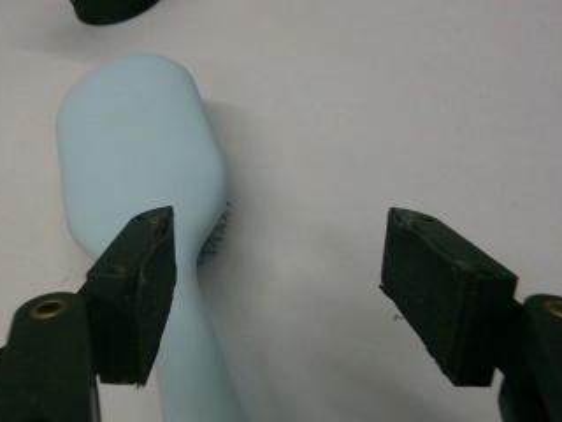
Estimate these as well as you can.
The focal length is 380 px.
The photo places the hairbrush seen at [132, 148] at a depth of 15.9 cm.
The distance of point [496, 292] from the hairbrush seen at [132, 148] is about 14.1 cm.
In this image, the depth of point [88, 101] is roughly 17.4 cm.
The range from the camera to point [150, 32] is 28.0 cm.
